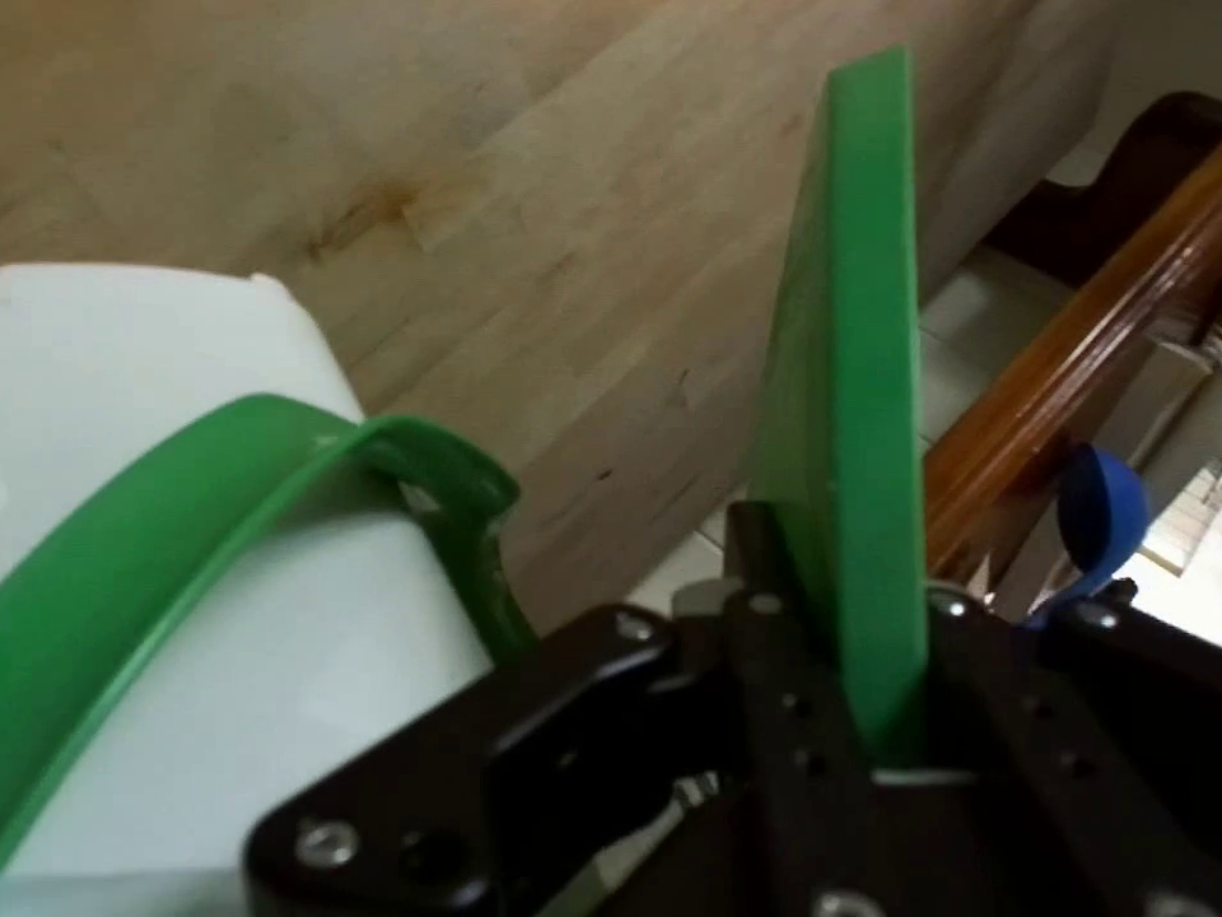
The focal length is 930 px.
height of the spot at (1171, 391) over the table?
173mm
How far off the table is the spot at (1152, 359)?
155mm
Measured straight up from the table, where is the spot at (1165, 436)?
184mm
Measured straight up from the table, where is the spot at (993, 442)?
137mm
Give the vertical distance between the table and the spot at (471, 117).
0mm
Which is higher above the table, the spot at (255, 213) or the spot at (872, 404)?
the spot at (872, 404)
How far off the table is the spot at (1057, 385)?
140mm
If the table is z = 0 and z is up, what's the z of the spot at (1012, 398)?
129mm
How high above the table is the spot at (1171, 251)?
135mm
